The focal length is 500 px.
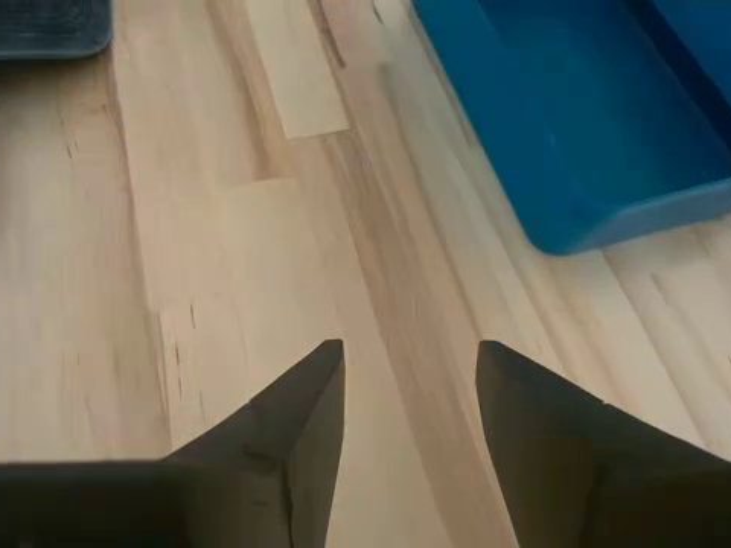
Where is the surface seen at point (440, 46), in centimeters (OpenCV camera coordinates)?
(5.2, -15.7, 33.7)

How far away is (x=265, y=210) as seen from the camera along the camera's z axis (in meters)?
0.285

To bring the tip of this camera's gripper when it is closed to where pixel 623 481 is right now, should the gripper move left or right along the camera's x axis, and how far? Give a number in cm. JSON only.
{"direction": "right", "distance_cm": 1.8}

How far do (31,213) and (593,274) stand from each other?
1.051ft

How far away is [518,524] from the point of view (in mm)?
84

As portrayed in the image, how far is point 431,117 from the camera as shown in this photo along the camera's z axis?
0.326 meters

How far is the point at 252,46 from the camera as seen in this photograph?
0.338m

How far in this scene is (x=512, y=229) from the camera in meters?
0.296

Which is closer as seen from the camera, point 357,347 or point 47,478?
point 47,478

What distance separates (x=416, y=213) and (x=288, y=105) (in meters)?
0.111

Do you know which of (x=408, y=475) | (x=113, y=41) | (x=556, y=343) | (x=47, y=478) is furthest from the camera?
(x=113, y=41)

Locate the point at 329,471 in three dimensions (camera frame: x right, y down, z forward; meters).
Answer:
(-0.006, 0.033, 0.083)

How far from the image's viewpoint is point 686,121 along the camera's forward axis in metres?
0.347

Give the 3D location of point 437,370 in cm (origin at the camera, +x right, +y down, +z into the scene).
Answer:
(3.8, 5.0, 25.5)

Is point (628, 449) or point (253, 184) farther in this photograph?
point (253, 184)

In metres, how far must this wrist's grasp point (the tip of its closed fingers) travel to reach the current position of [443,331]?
0.159

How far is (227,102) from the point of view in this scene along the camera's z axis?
31.5cm

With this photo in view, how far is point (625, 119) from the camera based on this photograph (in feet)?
1.128

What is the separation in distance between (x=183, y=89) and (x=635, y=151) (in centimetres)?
30.4

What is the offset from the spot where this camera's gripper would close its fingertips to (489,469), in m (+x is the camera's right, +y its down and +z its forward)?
(0.048, 0.076, 0.128)

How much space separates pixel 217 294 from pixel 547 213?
181mm

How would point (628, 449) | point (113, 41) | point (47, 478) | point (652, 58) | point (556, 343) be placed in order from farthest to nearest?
1. point (652, 58)
2. point (113, 41)
3. point (556, 343)
4. point (628, 449)
5. point (47, 478)

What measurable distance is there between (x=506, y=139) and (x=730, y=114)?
175 millimetres

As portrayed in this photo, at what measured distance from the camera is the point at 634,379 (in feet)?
0.864

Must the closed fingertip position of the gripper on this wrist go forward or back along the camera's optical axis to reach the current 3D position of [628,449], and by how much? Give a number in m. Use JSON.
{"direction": "back", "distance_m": 0.048}

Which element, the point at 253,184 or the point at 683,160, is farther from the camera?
the point at 683,160

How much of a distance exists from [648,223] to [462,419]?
5.91 inches
